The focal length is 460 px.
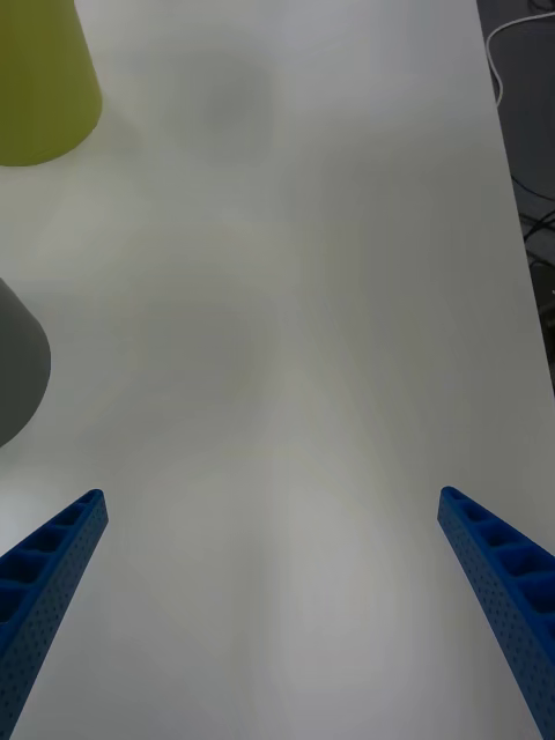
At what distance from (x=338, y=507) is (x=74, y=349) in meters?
0.265

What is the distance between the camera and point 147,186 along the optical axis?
0.465 meters

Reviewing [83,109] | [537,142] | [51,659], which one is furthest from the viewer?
[537,142]

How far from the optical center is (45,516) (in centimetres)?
36.3

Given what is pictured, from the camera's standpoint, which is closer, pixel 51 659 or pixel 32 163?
pixel 51 659

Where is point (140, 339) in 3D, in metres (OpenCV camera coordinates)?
(-0.121, -0.030, 0.405)

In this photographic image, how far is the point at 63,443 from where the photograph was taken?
379 mm

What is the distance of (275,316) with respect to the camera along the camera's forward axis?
1.344ft

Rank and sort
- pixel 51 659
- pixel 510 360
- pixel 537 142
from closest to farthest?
pixel 51 659
pixel 510 360
pixel 537 142

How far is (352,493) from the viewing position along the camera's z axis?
0.359 meters

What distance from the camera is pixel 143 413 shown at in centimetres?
38.4

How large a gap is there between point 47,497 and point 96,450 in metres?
0.052

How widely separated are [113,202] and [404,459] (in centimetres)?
37.3

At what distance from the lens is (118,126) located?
0.493 metres

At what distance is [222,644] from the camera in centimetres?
32.9

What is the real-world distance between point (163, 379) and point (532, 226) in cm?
138.8

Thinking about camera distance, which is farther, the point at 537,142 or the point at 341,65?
the point at 537,142

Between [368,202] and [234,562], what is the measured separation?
35.1cm

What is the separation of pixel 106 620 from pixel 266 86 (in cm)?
54.6

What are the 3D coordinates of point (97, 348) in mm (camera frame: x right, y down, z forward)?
(-159, -21, 404)

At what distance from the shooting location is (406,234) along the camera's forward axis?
0.435 meters

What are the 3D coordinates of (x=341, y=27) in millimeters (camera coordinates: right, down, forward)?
(79, -412, 537)

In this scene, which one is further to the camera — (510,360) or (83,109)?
(83,109)
